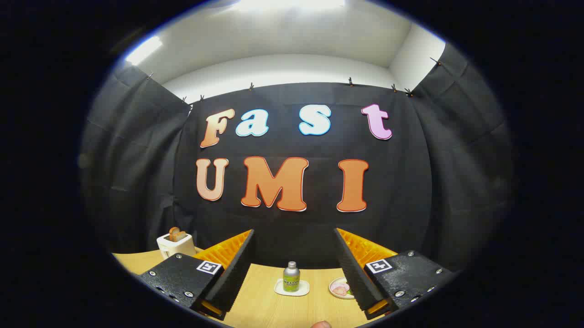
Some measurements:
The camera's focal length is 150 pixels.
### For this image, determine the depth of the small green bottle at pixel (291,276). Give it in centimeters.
The camera is 38.0cm from the small green bottle at pixel (291,276).

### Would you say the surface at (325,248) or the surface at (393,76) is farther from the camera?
Looks like the surface at (393,76).

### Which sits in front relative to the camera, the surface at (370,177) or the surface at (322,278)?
Closer: the surface at (322,278)

